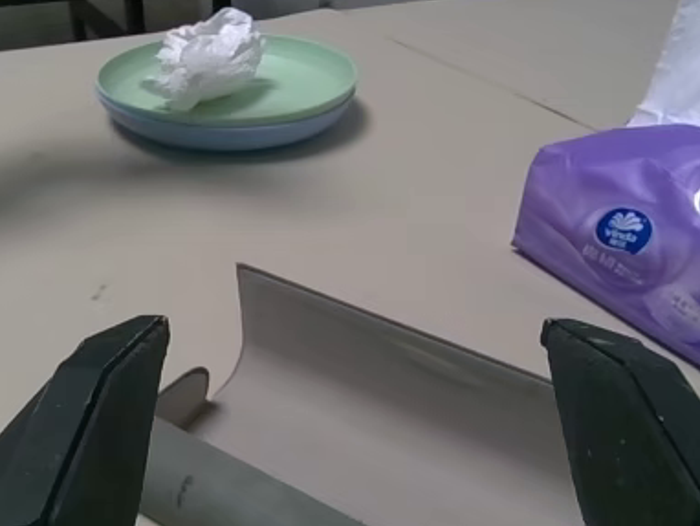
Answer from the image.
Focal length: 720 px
In this image, the depth of the point at (10, 411) is roughly 26.6 centimetres.
Between the point at (347, 79) and the point at (647, 369), the nearer to the camera turns out to be the point at (647, 369).
Of the crumpled white tissue located at (209, 54) and the point at (90, 457), the lower depth value goes to the point at (90, 457).
The camera sees the pale blue plate located at (224, 136) at a depth of 46.1 centimetres.
From the lens, the point at (693, 228) is about 32.3 centimetres away.
From the viewpoint of this photo, the point at (649, 288) is 34.2 centimetres away.
